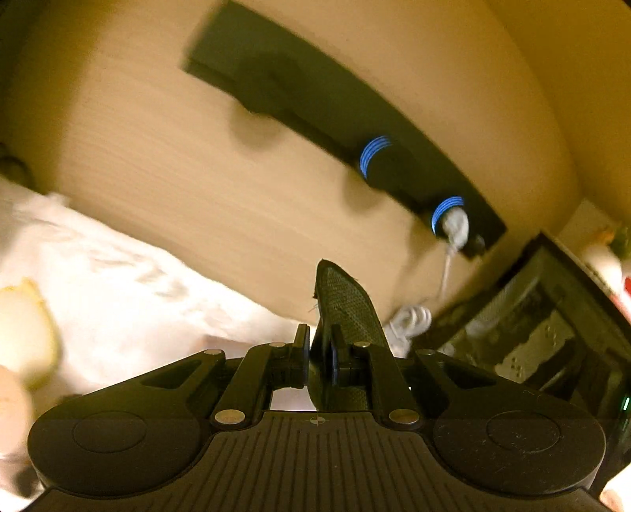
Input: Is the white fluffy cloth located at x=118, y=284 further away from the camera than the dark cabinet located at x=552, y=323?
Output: no
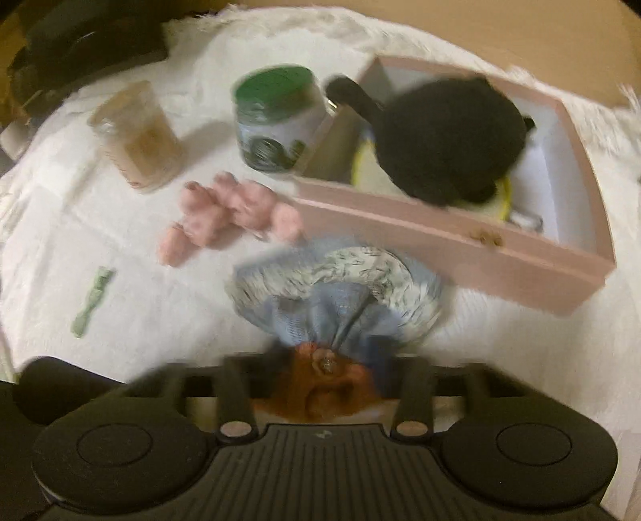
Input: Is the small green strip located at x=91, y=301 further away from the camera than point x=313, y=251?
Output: yes
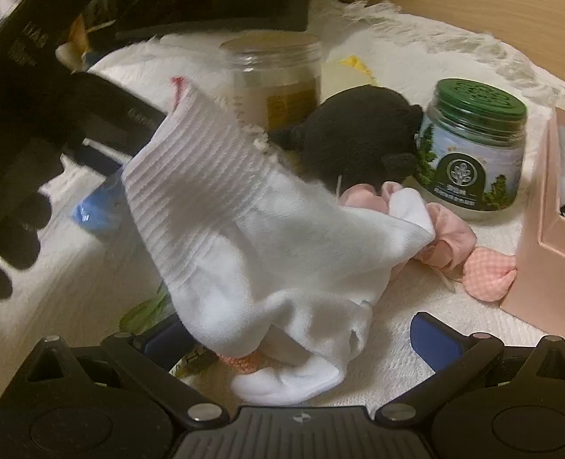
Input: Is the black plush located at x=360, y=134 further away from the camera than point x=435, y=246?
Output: yes
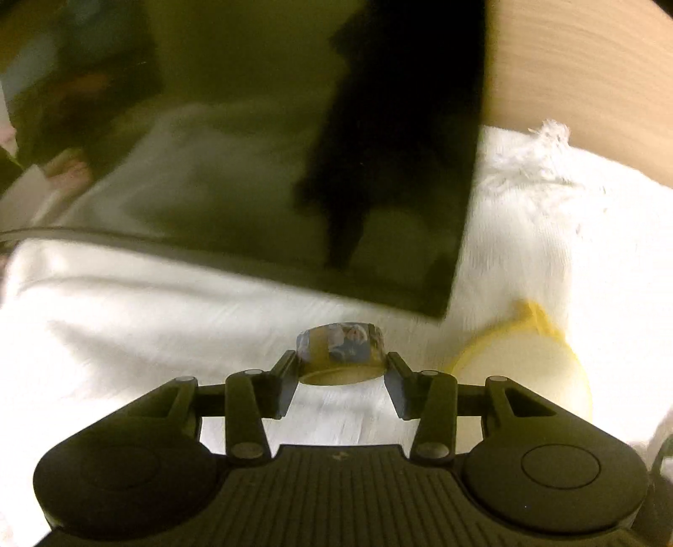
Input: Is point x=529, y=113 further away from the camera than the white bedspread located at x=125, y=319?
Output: no
